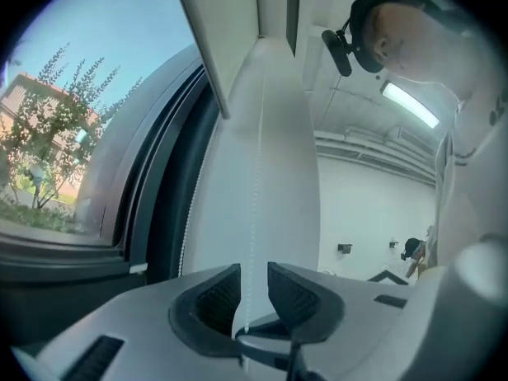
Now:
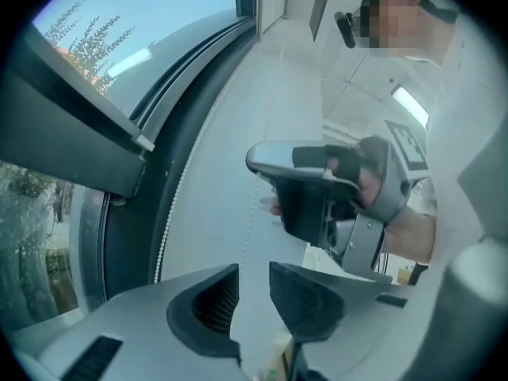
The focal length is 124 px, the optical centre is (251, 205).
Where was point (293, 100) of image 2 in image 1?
[284, 166]
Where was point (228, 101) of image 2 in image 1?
[209, 181]
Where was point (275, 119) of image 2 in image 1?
[264, 203]
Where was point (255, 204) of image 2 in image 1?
[254, 302]
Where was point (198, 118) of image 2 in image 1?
[181, 219]
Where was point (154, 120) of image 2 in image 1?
[138, 243]
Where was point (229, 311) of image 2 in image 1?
on the gripper
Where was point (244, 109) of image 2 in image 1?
[229, 192]
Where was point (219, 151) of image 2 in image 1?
[211, 251]
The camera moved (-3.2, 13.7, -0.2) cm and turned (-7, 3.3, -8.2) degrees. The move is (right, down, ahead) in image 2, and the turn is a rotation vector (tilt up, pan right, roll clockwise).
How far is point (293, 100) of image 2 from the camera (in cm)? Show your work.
Match in image 1: (284, 166)
Lens distortion: too large to triangulate
Estimated depth ≈ 21.0 cm
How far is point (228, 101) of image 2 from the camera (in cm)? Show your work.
Match in image 1: (209, 181)
Lens distortion: too large to triangulate
Estimated depth ≈ 21.6 cm
